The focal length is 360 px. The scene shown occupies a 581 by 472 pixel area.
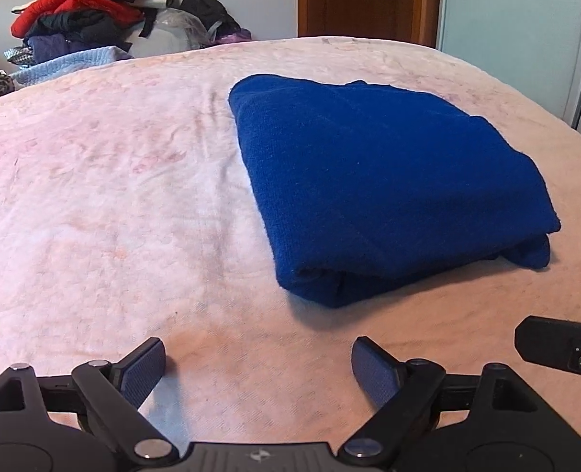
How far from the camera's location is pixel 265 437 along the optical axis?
0.402ft

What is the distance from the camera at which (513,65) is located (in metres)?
0.85

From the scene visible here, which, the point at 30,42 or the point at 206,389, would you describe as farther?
the point at 30,42

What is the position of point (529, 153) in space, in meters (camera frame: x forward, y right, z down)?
(0.322, 0.264, -0.093)

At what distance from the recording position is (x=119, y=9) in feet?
4.60

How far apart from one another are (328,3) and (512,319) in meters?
2.47

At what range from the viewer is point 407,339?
0.522ft

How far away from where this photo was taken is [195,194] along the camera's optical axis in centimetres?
24.6

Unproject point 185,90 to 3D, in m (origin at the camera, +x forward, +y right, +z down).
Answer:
(0.438, -0.136, -0.197)

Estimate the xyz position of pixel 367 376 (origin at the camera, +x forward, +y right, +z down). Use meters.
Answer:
(0.126, 0.030, 0.053)

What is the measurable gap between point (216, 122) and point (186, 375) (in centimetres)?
27.1

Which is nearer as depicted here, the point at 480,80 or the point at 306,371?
the point at 306,371

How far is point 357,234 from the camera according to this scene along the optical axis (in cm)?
16.9

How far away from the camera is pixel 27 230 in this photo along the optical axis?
8.45 inches

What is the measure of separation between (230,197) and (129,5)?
6.191 ft

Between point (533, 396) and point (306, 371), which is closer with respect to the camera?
point (533, 396)

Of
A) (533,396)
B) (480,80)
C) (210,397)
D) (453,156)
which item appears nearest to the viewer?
(533,396)

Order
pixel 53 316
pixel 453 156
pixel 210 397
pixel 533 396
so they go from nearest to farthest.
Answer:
pixel 533 396 → pixel 210 397 → pixel 53 316 → pixel 453 156

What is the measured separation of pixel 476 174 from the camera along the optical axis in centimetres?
20.4

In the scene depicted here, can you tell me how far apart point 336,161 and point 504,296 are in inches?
4.92

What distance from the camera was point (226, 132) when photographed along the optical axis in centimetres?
32.7

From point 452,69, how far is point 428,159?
49.2 centimetres

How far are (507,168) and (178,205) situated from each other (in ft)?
0.73
